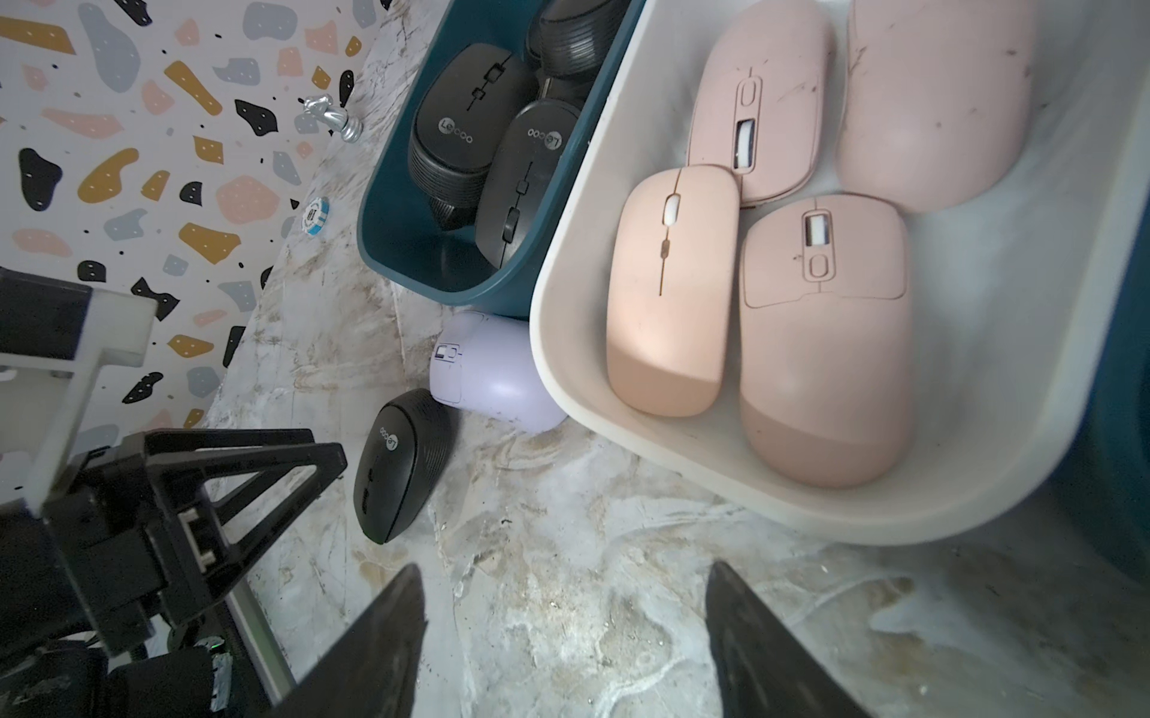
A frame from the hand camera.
What is the length of the topmost black mouse at (485, 85) at its widest or tallest, whichever is longer, in mm? No need to be exact. Return JSON. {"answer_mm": 96}
